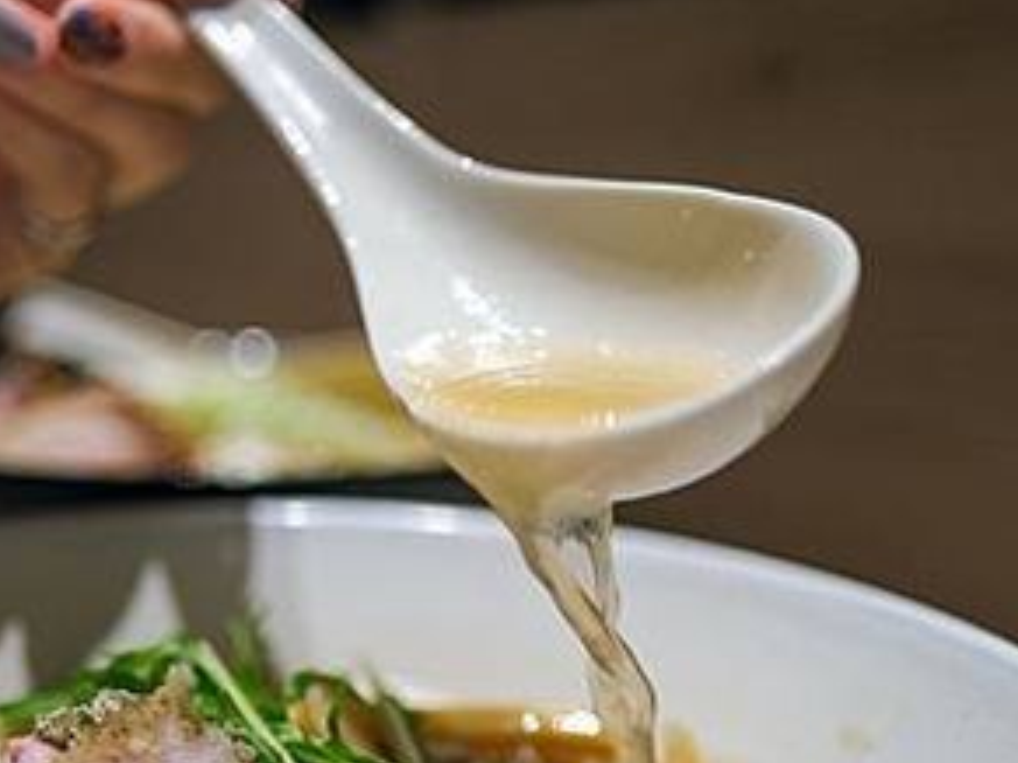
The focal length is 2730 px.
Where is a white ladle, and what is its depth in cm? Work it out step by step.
Location: (550, 274)
Edges: (194, 22), (795, 400)
Apparent size = sqrt((795 - 194)^2 + (400 - 22)^2) = 710 px
Real size ≈ 10.6 cm
Depth = focal length * real size / apparent size = 2730 * 10.6 / 710 = 40.8 cm
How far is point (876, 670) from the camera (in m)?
0.388
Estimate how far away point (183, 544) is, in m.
0.452
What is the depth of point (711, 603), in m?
0.417
